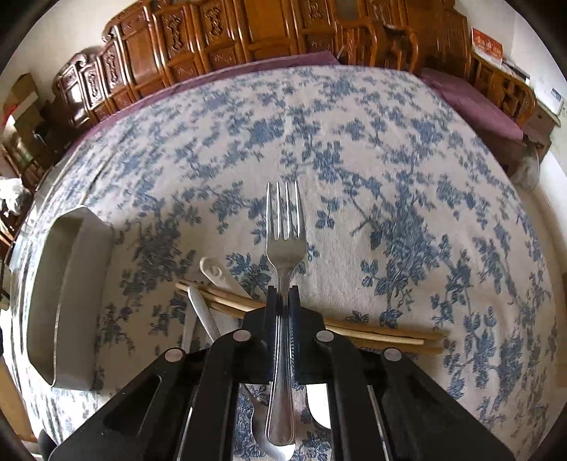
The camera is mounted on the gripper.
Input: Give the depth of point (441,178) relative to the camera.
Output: 7.4 inches
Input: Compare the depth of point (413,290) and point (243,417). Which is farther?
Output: point (413,290)
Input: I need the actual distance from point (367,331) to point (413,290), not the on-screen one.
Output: 2.0 inches
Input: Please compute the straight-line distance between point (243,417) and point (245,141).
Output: 11.3 inches
